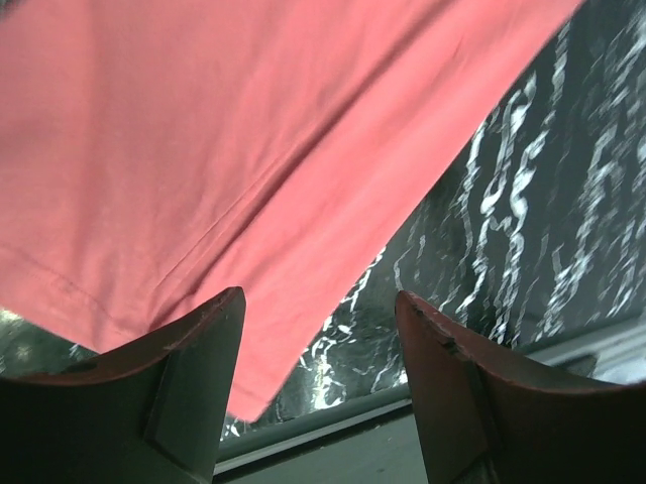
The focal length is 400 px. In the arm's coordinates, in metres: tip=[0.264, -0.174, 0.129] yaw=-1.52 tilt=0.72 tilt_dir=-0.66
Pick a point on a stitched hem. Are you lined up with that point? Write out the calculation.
Stitched hem: pixel (61, 287)
Spot straight below the gripper: (227, 218)
Offset right in the image ≈ -0.095 m
Offset up in the image ≈ -0.028 m
Image right, in the arm's axes = (cos(yaw), sin(yaw)) = (cos(-1.52), sin(-1.52)) = (0.051, -0.999)
Image up, in the arm's axes = (-sin(yaw), cos(yaw)) = (0.999, 0.051)
Move = offset right × image right + offset up × image up = -0.095 × (0.051, -0.999) + (-0.028) × (0.999, 0.051) = (-0.033, 0.093) m
Goal = tip + move = (0.264, -0.174) + (-0.033, 0.093) = (0.231, -0.081) m
Distance to move = √((-0.033)² + 0.093²) = 0.099 m
Lined up (within 0.02 m)? 0.099 ≥ 0.02, so no
